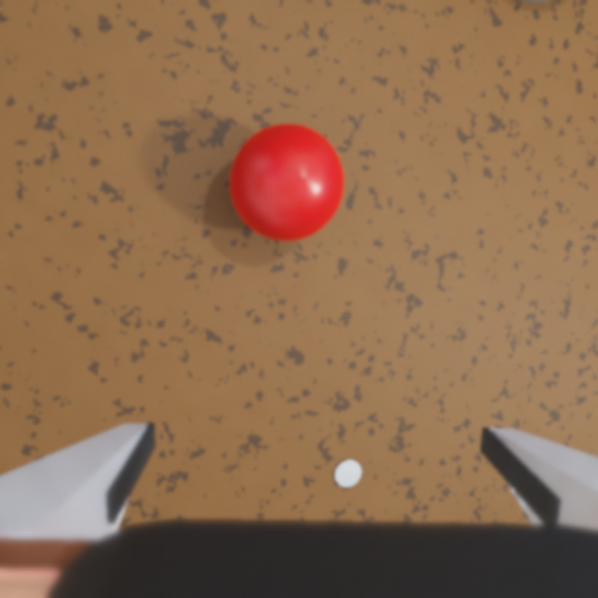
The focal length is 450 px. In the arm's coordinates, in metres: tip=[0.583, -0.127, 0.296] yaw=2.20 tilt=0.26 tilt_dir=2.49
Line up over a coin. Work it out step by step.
Coin: at (348, 472)
Going straight down, the gripper lands at: (217, 315)
Error right in the image: about 0.095 m
Error up in the image: about -0.117 m
Image right, in the arm's axes = (cos(yaw), sin(yaw)) = (cos(2.20), sin(2.20)) = (-0.589, 0.808)
Image up, in the arm's axes = (-sin(yaw), cos(yaw)) = (-0.808, -0.589)
Move = error right * image right + error up * image up = 0.095 * (-0.589, 0.808) + (-0.117) * (-0.808, -0.589) = (0.039, 0.146) m
New position = tip + move = (0.583, -0.127) + (0.039, 0.146) = (0.622, 0.019) m
Length of the move = sqrt(0.039^2 + 0.146^2) = 0.151 m
Lined up to begin with (within 0.02 m)? 0.151 >= 0.02, so no
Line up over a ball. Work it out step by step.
Ball: at (286, 181)
Going straight down, the gripper lands at: (217, 315)
Error right in the image: about 0.028 m
Error up in the image: about 0.079 m
Image right, in the arm's axes = (cos(yaw), sin(yaw)) = (cos(2.20), sin(2.20)) = (-0.589, 0.808)
Image up, in the arm's axes = (-sin(yaw), cos(yaw)) = (-0.808, -0.589)
Move = error right * image right + error up * image up = 0.028 * (-0.589, 0.808) + 0.079 * (-0.808, -0.589) = (-0.080, -0.024) m
New position = tip + move = (0.583, -0.127) + (-0.080, -0.024) = (0.503, -0.151) m
Length of the move = sqrt((-0.080)^2 + (-0.024)^2) = 0.084 m
Lined up to begin with (within 0.02 m)? 0.084 >= 0.02, so no
